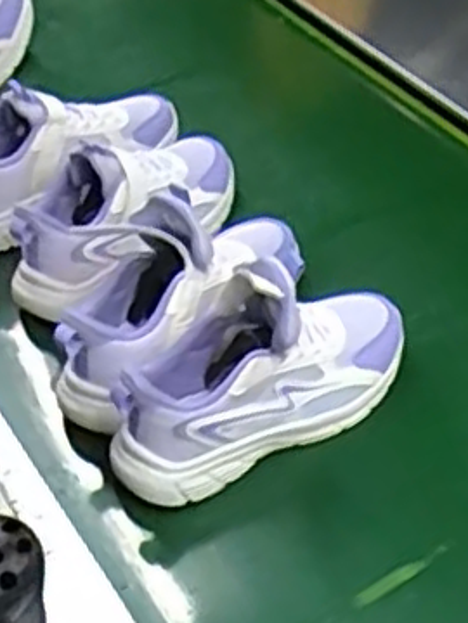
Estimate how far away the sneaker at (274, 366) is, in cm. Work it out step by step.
Edges: (133, 494), (369, 291)
Actual span parallel to the image plane ≈ 23.4 cm
Span in the image = √((369 - 133)² + (494 - 291)²) = 311 px
Focal length ≈ 1030 px
Depth = focal length · actual span / span in the image = 1030 · 23.4 / 311 = 77.5 cm
